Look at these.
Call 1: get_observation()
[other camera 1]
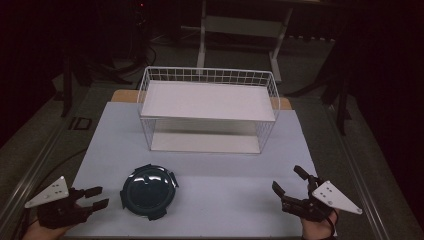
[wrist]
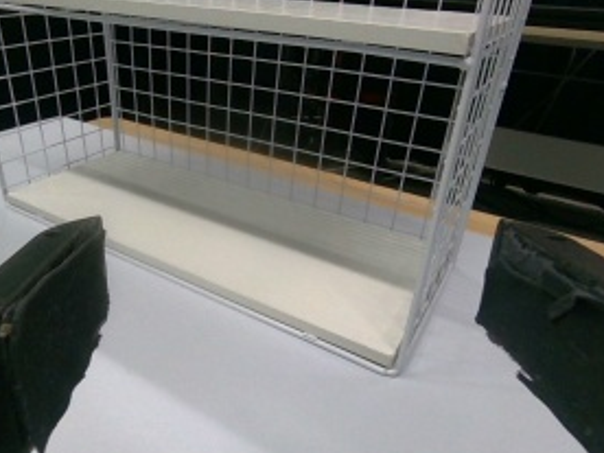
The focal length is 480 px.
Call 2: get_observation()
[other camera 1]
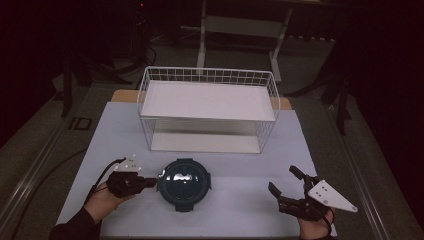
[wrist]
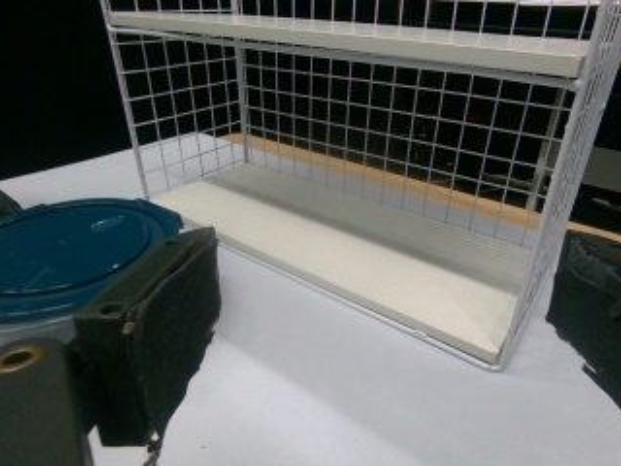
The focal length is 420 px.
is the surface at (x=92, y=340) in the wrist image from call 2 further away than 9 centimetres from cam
No.
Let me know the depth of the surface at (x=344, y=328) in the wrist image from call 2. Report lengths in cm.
Roughly 31.8 centimetres.
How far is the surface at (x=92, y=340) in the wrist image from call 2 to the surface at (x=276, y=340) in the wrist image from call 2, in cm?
I'd say 25.1 centimetres.
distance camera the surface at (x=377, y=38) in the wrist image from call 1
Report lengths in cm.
It's roughly 22.2 centimetres from the lens.
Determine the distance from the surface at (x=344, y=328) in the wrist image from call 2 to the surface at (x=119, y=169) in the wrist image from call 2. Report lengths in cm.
I get 43.2 centimetres.
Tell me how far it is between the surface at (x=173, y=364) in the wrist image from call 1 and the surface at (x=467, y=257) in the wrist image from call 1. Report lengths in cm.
It comes to 27.4 centimetres.
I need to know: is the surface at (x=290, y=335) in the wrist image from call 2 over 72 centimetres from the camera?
No.
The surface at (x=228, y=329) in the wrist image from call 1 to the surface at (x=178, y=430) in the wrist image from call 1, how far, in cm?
8.5 centimetres or so.
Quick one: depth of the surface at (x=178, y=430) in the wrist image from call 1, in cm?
Roughly 25.1 centimetres from the viewpoint.
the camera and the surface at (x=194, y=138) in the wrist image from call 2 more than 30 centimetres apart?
Yes.
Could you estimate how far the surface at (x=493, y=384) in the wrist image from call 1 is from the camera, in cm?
Its depth is about 30.9 centimetres.
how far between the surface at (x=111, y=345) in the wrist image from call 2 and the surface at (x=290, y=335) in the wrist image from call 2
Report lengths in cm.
My estimate is 25.6 centimetres.
